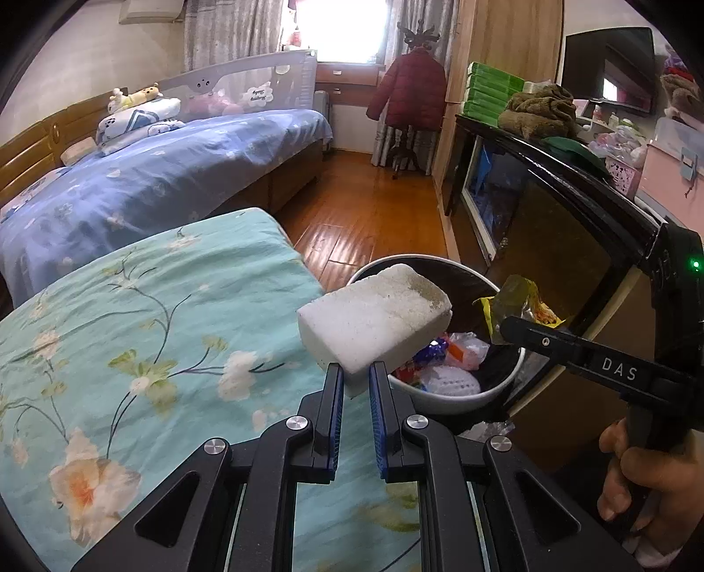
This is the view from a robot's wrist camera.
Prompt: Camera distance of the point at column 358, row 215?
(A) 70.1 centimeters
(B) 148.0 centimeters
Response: B

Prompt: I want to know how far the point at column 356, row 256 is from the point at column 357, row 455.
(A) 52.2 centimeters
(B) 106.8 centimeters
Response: B

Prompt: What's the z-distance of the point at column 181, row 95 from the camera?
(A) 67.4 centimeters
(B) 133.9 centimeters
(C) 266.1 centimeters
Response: B

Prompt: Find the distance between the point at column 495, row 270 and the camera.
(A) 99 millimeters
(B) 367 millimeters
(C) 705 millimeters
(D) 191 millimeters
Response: C

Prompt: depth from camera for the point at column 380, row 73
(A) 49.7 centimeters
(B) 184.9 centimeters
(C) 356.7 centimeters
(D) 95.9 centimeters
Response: B

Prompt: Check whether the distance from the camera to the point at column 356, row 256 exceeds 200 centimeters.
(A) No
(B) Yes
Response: A

